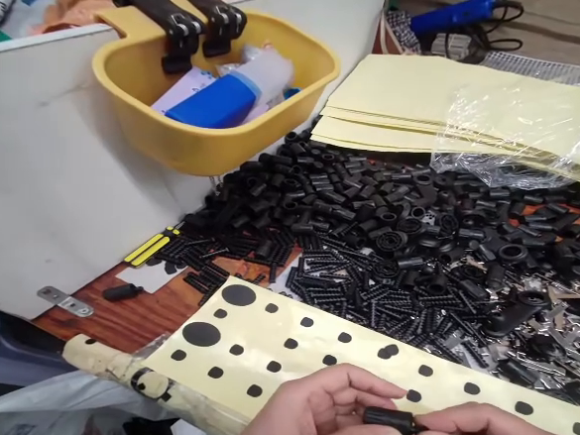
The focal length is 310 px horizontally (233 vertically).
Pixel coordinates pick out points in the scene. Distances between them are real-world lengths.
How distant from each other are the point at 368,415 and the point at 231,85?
0.326m

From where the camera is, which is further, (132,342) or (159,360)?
(132,342)

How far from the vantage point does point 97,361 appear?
27.5cm

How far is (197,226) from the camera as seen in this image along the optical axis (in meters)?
0.425

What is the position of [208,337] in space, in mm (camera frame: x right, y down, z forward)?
(-81, 157, 292)

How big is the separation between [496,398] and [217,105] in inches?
15.45

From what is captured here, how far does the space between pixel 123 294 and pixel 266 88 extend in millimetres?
308

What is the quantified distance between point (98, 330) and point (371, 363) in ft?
0.920

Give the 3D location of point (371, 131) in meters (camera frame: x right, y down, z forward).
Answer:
(0.136, -0.181, 0.557)

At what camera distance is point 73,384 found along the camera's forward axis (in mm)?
389

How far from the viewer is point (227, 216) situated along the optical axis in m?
0.428

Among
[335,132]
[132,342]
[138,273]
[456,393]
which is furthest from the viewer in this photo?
[335,132]

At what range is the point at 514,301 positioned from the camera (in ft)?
1.012

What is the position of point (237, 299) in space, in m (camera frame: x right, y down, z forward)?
(-0.056, 0.116, 0.325)

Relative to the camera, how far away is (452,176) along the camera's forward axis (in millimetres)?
508

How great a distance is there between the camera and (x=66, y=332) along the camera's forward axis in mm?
314

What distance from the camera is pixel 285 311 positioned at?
0.307m

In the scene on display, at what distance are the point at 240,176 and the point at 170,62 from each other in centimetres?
19.5

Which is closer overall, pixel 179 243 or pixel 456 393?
pixel 456 393

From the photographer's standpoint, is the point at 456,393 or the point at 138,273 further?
the point at 138,273

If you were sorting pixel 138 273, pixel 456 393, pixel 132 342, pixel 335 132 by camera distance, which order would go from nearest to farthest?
pixel 456 393 < pixel 132 342 < pixel 138 273 < pixel 335 132

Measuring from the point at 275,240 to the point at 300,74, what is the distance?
237 mm

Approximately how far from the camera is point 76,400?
0.388 meters
